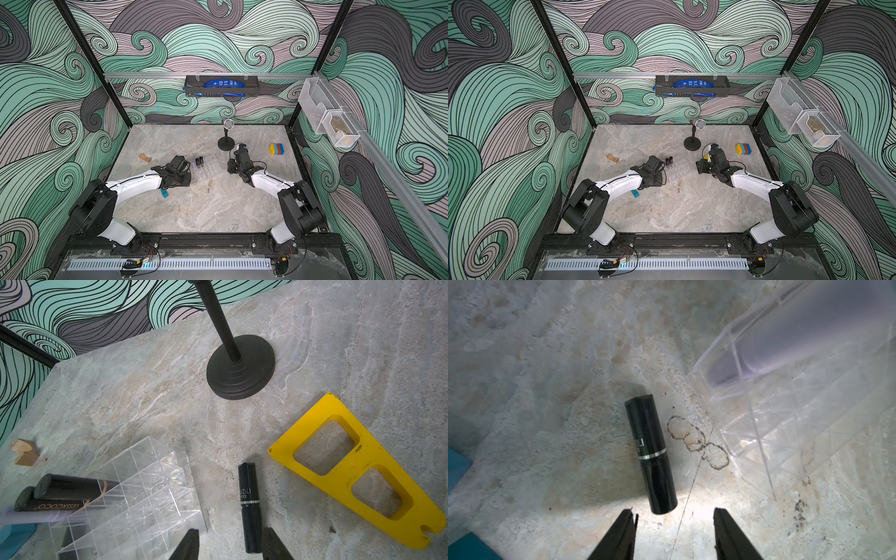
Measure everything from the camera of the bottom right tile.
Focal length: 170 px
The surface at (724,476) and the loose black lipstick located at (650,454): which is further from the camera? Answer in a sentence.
Of the surface at (724,476) and the loose black lipstick located at (650,454), the more remote from the camera is the surface at (724,476).

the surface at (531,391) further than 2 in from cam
yes

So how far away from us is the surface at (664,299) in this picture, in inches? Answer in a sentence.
The z-distance from the camera to the surface at (664,299) is 5.0 in.

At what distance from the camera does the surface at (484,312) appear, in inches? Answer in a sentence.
The surface at (484,312) has a depth from the camera of 4.4 in.

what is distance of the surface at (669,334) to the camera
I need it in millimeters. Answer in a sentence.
Along the camera's viewing axis, the surface at (669,334) is 129 mm out.

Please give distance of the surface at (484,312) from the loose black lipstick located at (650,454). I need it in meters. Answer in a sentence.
The real-world distance between the surface at (484,312) and the loose black lipstick located at (650,454) is approximately 0.137 m.

